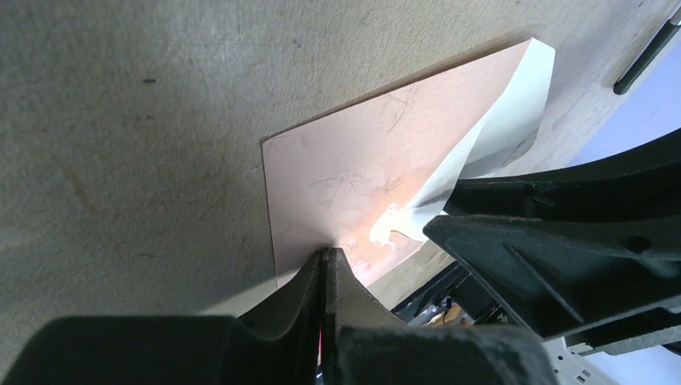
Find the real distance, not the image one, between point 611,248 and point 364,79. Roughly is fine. 5in
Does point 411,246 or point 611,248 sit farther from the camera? Point 411,246
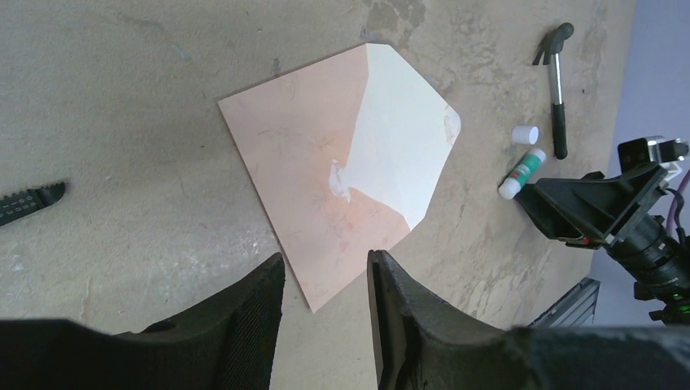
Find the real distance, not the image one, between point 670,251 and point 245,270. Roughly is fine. 17in
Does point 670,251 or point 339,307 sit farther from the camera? Point 670,251
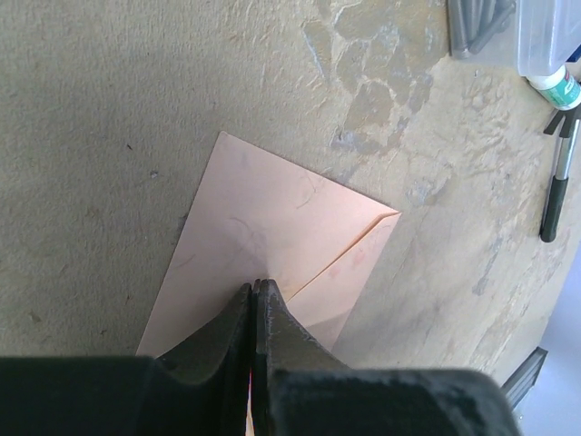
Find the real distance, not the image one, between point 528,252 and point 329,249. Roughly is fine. 13in
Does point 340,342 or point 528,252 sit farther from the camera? Point 528,252
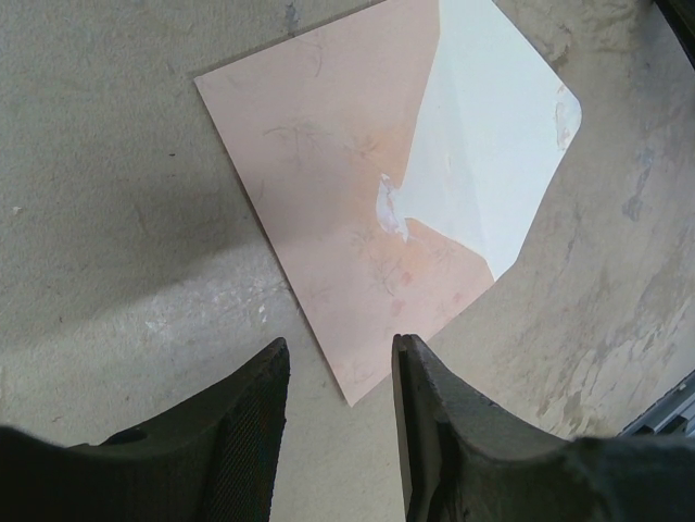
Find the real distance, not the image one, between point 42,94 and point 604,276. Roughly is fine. 14in
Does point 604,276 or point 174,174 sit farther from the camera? Point 604,276
